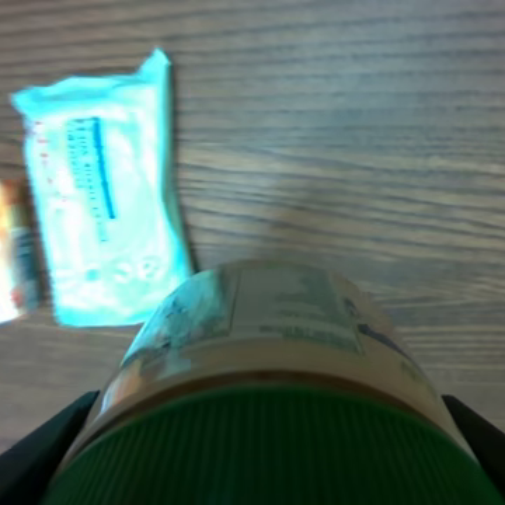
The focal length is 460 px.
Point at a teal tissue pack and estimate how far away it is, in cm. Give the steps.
Location: (98, 118)
Opposite edges: (35, 208), (173, 181)
Size in pixels = √((173 - 35)² + (208 - 181)²) = 141 px
Actual size ≈ 6.9 cm
Distance = focal length · actual size / size in pixels = 460 · 6.9 / 141 = 22.5 cm
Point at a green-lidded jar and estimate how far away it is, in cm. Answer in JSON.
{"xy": [270, 406], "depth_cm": 6.2}
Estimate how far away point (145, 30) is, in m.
0.231
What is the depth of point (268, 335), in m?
0.076
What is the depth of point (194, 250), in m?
0.246
